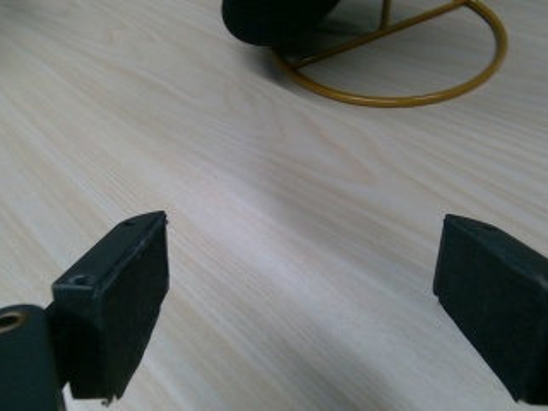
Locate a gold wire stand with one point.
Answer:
(401, 72)

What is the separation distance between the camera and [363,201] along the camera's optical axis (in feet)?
0.60

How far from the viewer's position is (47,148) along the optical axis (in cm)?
22.6

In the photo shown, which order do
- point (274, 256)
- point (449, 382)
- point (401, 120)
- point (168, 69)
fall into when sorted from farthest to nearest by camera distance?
point (168, 69)
point (401, 120)
point (274, 256)
point (449, 382)

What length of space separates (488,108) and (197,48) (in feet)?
0.66

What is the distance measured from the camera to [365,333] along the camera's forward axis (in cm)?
14.6

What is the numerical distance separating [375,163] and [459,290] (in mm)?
115

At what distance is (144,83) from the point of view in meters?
0.26

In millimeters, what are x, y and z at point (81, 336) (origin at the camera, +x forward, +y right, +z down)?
(62, -33, 22)

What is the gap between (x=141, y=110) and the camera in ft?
0.79

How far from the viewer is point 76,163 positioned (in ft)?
0.71

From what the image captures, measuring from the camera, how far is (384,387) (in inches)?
5.26

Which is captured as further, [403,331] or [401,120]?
[401,120]

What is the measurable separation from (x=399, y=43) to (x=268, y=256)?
7.32 inches

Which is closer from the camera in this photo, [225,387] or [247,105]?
[225,387]

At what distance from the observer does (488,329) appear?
0.08 meters

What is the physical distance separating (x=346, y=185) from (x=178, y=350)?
109 millimetres

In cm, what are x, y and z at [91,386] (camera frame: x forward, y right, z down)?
(6.5, -3.2, 3.2)
